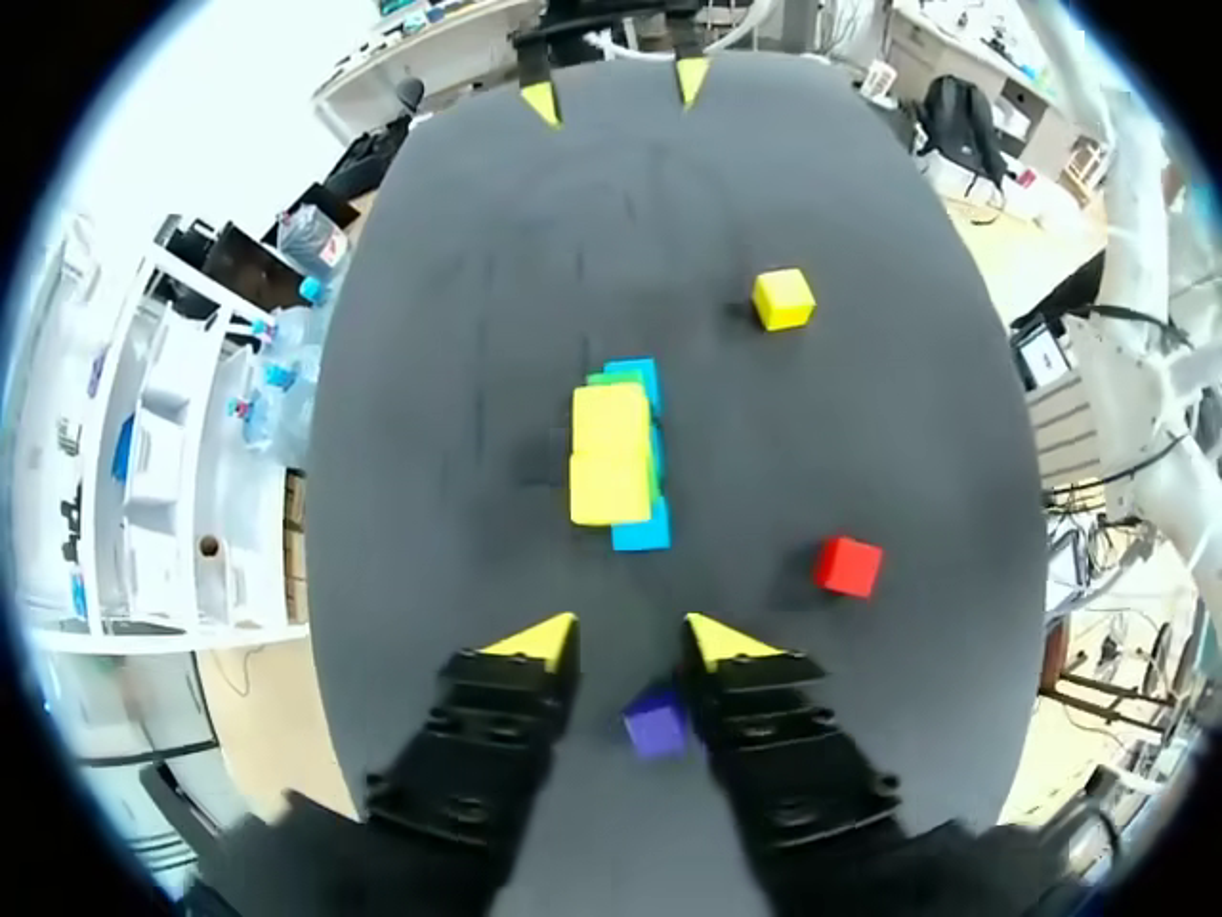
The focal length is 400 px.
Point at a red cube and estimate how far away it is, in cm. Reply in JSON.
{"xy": [846, 568], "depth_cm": 20.3}
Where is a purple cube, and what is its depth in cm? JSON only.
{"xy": [655, 725], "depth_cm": 20.3}
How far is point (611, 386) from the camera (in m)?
0.178
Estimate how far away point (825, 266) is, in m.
0.266
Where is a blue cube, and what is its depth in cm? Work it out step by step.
Location: (634, 535)
Endpoints: (612, 527), (669, 522)
Size in pixels = sqrt((669 - 612)^2 + (527 - 522)^2) = 57 px
Real size: about 3.2 cm
Distance = focal length * real size / size in pixels = 400 * 3.2 / 57 = 22.5 cm
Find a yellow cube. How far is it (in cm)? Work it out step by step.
Location: (608, 486)
Endpoints: (569, 489), (648, 489)
Size in pixels = 648 - 569 = 79 px
Real size: about 3.4 cm
Distance = focal length * real size / size in pixels = 400 * 3.4 / 79 = 17.2 cm
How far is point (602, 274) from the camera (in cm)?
29.3
